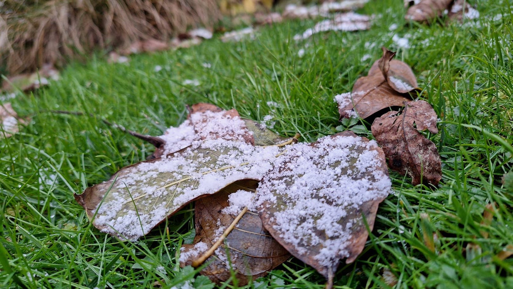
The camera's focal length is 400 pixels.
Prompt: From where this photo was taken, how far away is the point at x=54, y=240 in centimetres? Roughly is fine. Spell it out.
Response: Thirty-two centimetres.

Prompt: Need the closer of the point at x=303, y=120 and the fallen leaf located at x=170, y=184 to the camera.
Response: The fallen leaf located at x=170, y=184.

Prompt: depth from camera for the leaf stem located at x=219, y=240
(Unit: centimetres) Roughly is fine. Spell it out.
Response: Twenty-eight centimetres.

